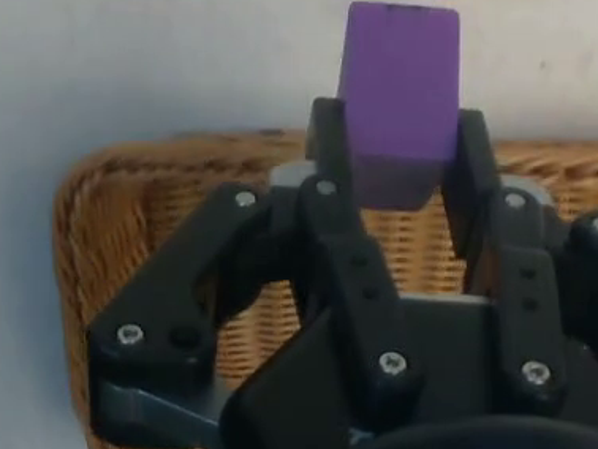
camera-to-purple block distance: 22 cm.
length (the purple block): 5 cm.
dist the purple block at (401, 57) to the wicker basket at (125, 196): 21 cm.
